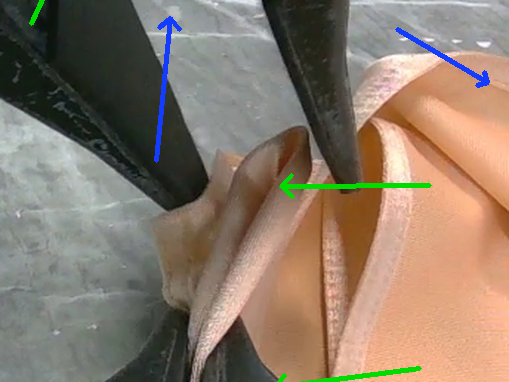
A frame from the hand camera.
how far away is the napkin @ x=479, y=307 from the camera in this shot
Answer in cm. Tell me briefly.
The estimated depth of the napkin @ x=479, y=307 from the camera is 15.9 cm.
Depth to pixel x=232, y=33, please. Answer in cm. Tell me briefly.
Relative to the camera, pixel x=232, y=33 sits at a depth of 23.3 cm.
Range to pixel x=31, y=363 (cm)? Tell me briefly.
The range from the camera to pixel x=31, y=363 is 15.1 cm.
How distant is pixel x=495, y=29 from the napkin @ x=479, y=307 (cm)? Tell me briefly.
Taking depth into account, the napkin @ x=479, y=307 and pixel x=495, y=29 are 13.2 cm apart.
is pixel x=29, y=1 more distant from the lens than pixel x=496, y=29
no
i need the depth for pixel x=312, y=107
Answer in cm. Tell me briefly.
Pixel x=312, y=107 has a depth from the camera of 11.6 cm.
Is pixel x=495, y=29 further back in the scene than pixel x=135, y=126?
yes
